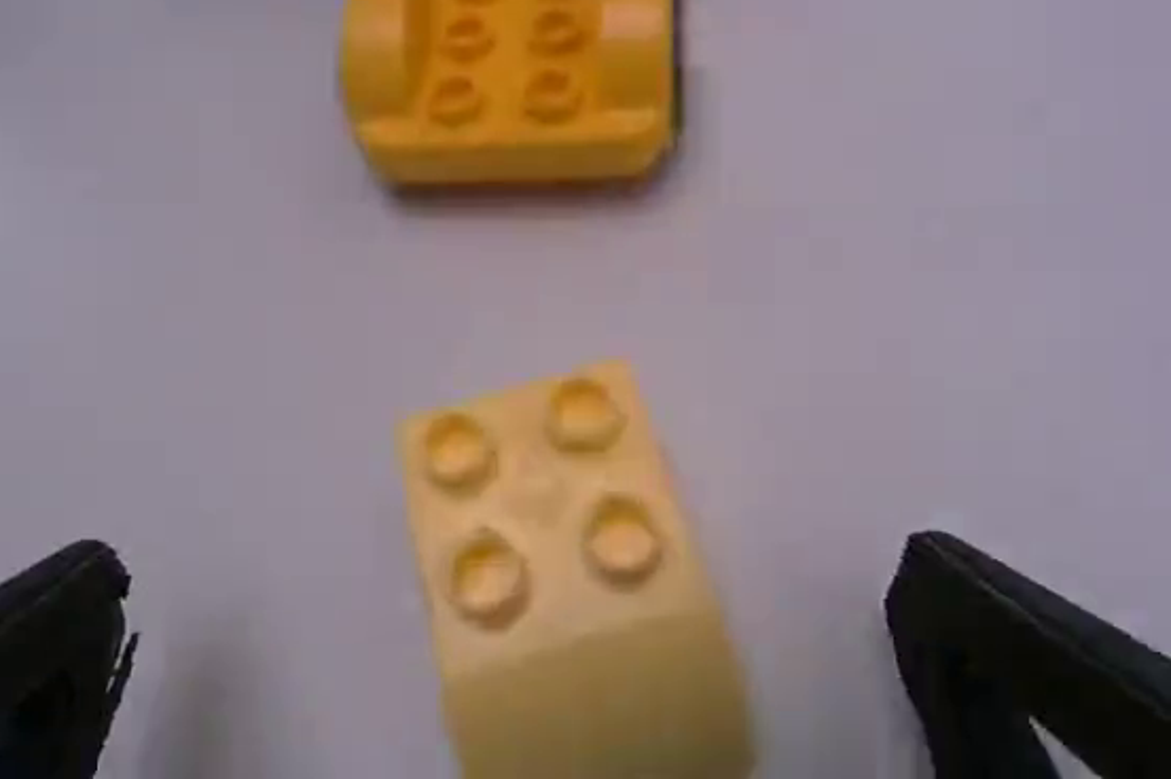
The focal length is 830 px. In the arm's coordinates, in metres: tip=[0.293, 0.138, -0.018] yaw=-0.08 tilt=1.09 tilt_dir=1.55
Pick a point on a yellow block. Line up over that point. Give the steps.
Yellow block: pixel (585, 661)
Spot straight below the gripper: (513, 587)
Offset right in the image ~ 0.008 m
Offset up in the image ~ -0.008 m
Image right, in the arm's axes = (cos(yaw), sin(yaw)) = (cos(-0.08), sin(-0.08)) = (0.997, -0.080)
Image up, in the arm's axes = (-sin(yaw), cos(yaw)) = (0.080, 0.997)
Move = offset right * image right + offset up * image up = 0.008 * (0.997, -0.080) + (-0.008) * (0.080, 0.997) = (0.007, -0.009) m
Goal = tip + move = (0.293, 0.138) + (0.007, -0.009) = (0.300, 0.129) m
Distance to move = sqrt(0.007**2 + (-0.009)**2) = 0.011 m
Lined up before moving (within 0.02 m)? 0.011 < 0.02, so yes
